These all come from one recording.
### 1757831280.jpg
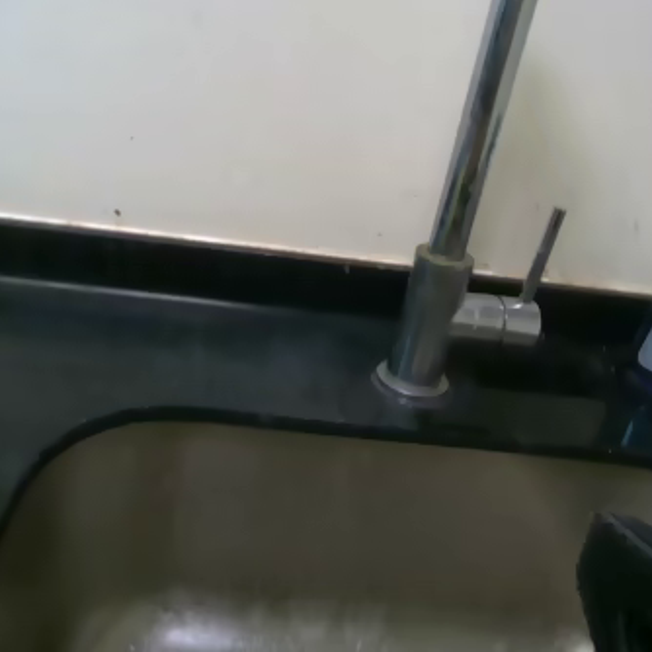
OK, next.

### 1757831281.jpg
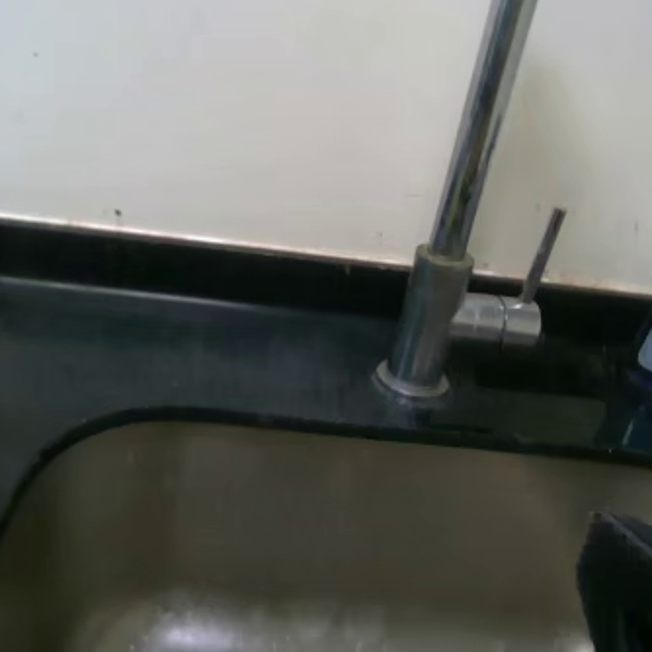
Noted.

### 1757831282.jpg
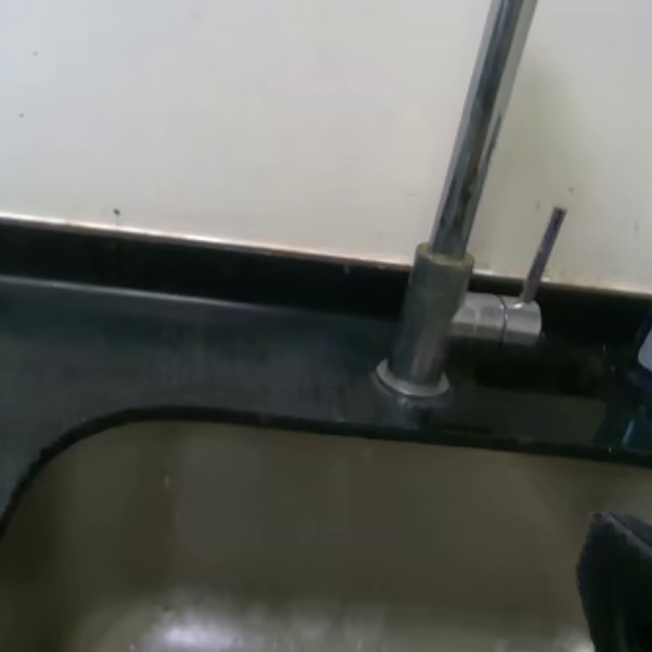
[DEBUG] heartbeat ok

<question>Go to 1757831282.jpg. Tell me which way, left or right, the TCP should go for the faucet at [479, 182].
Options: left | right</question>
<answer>right</answer>
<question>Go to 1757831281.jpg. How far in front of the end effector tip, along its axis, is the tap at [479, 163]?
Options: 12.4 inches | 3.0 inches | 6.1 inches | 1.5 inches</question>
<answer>12.4 inches</answer>
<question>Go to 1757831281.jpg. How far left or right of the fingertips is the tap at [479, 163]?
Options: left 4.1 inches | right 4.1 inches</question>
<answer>right 4.1 inches</answer>
